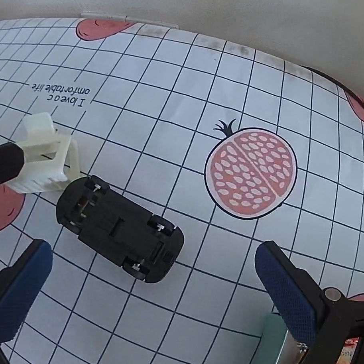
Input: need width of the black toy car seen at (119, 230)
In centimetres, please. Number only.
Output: 3.4
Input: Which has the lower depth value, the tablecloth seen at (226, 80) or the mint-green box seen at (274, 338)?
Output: mint-green box
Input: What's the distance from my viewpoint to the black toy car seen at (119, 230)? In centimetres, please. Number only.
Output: 12.5
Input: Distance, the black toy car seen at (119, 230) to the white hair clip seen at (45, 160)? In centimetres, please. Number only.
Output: 6.6
